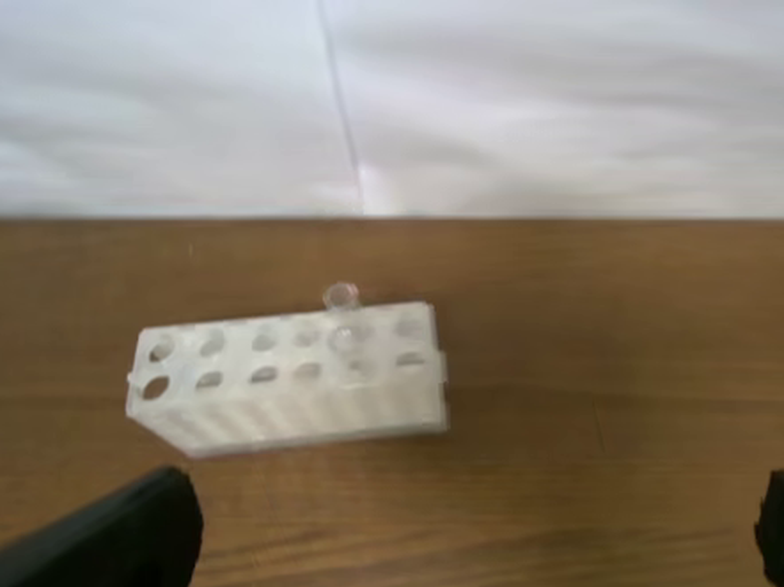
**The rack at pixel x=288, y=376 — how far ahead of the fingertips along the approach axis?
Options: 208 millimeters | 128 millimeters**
208 millimeters

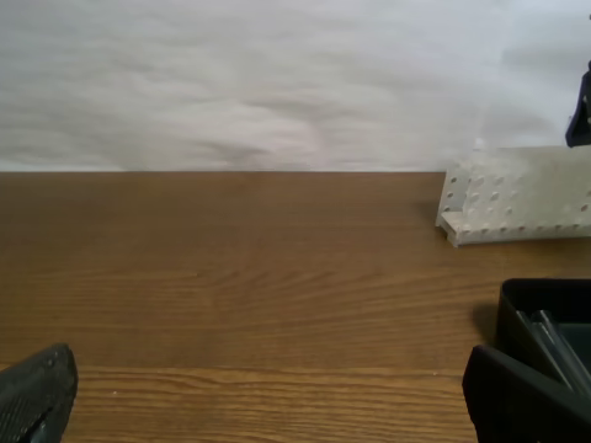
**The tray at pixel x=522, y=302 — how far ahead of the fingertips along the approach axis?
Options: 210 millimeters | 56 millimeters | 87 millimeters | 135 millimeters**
210 millimeters

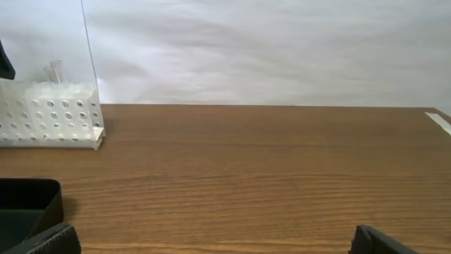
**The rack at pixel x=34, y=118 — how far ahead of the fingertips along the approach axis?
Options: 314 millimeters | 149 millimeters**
314 millimeters

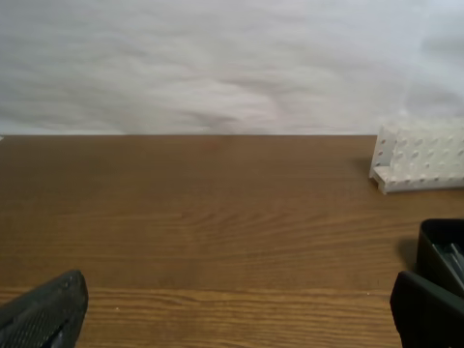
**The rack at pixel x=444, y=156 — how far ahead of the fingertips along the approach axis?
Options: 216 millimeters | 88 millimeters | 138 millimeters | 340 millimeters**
340 millimeters

